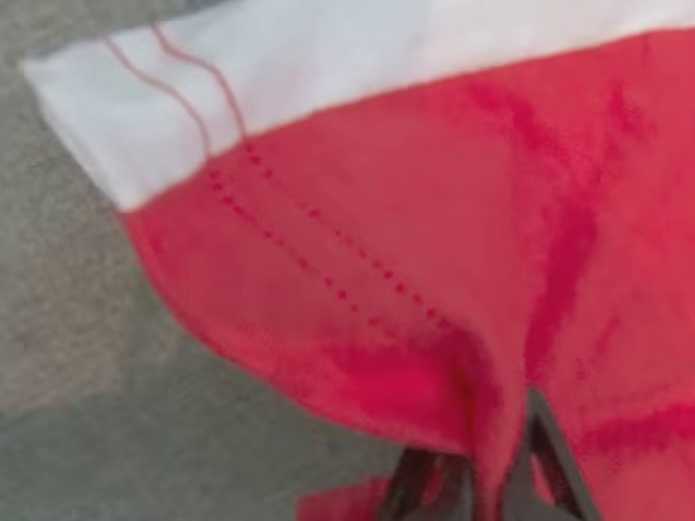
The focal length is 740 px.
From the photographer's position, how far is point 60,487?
150mm

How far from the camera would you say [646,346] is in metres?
0.150

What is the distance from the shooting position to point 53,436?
14.9 centimetres

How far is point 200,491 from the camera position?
0.152 meters

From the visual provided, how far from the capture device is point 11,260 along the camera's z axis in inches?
5.69

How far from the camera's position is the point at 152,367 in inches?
5.84
